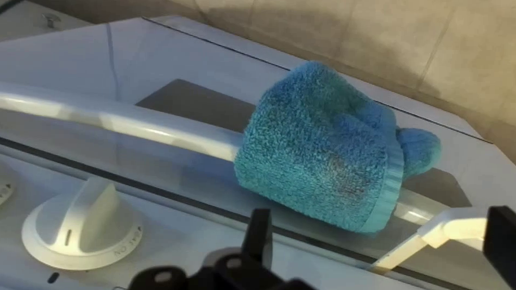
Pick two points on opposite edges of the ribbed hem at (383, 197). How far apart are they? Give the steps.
Physical size ≈ 6.6 cm
Edge pixels: (372, 232), (400, 148)
Apparent size = √((400 − 372)² + (232 − 148)²) = 89 px
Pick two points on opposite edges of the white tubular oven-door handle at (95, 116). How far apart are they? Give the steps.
Physical size ≈ 2.0 cm
Edge pixels: (93, 126), (99, 99)
Apparent size = √((99 − 93)² + (126 − 99)²) = 28 px
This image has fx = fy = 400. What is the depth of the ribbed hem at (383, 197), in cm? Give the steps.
Depth = focal length × physical size / apparent size = 400 × 6.6 / 89 = 29.7 cm
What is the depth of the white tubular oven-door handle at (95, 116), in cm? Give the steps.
Depth = focal length × physical size / apparent size = 400 × 2.0 / 28 = 28.6 cm
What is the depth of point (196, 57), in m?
0.623
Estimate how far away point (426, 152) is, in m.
0.313
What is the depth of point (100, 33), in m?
0.579
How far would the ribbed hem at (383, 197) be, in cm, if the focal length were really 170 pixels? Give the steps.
Depth = focal length × physical size / apparent size = 170 × 6.6 / 89 = 12.6 cm
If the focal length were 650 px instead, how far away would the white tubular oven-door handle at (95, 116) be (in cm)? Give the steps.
Depth = focal length × physical size / apparent size = 650 × 2.0 / 28 = 46.4 cm
